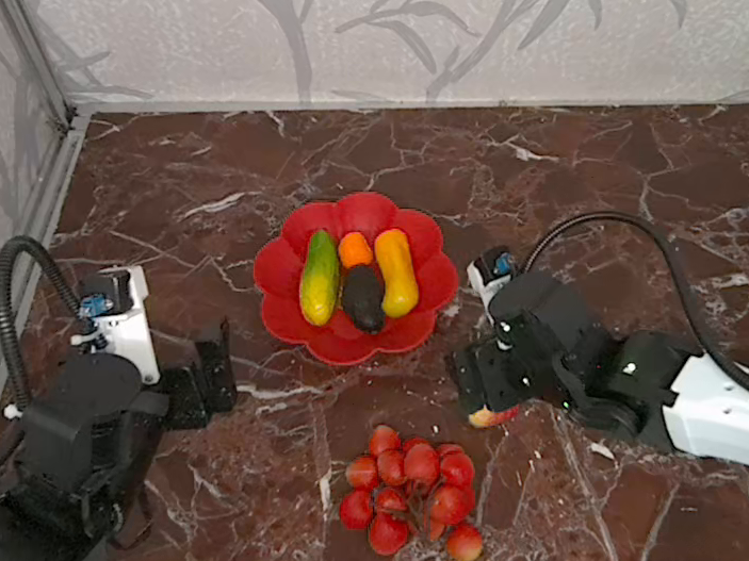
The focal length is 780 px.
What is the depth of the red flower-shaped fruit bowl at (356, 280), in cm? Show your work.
True size ~ 23.7 cm
Opposite edges: (275, 239), (437, 320)
Apparent size = sqrt((437 - 275)**2 + (320 - 239)**2) = 181 px
Depth = focal length * true size / apparent size = 780 * 23.7 / 181 = 102.1 cm
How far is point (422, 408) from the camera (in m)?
0.930
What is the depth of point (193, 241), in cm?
108.1
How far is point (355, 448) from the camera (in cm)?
89.6
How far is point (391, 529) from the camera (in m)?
0.797
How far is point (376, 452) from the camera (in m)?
0.861
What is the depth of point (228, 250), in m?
1.070
